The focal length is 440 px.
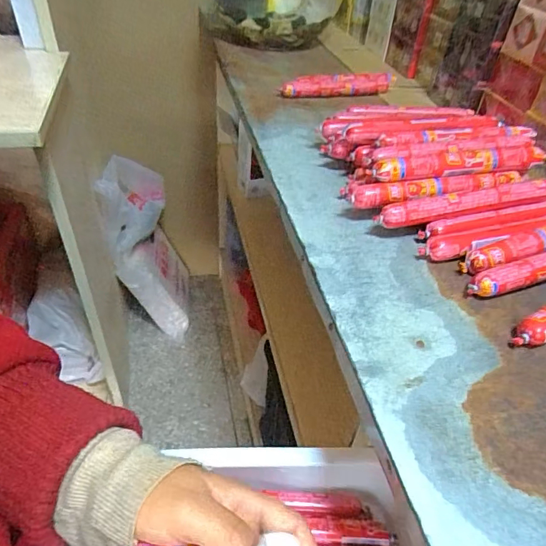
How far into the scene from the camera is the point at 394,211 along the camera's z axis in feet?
1.144

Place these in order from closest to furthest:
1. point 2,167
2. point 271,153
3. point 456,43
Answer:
point 271,153 < point 456,43 < point 2,167

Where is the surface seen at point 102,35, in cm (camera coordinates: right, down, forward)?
(-38.9, -54.2, 100.0)

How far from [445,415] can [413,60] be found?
646 millimetres

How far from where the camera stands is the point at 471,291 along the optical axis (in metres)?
0.311

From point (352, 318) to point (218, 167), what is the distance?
1.024m

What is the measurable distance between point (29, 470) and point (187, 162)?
110.3cm

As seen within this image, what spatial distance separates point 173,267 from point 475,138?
3.477 ft

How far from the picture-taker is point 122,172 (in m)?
1.057

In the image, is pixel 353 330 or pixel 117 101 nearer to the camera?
pixel 353 330

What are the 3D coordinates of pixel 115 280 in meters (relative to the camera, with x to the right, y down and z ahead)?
(-0.404, 0.018, 1.127)

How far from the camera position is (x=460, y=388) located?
25.6cm

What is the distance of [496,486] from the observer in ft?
0.702

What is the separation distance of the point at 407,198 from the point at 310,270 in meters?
0.106

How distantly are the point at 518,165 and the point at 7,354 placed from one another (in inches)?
17.38

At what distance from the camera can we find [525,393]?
25.7 cm

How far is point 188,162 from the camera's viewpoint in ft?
4.151

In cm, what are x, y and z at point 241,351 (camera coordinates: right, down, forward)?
(-8.9, 22.2, 124.0)

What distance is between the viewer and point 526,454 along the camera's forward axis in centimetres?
22.7

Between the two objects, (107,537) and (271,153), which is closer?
(107,537)

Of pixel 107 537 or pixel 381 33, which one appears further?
pixel 381 33

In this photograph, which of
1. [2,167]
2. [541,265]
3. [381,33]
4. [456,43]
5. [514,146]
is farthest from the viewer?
[2,167]

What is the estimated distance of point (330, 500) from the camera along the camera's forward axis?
341mm
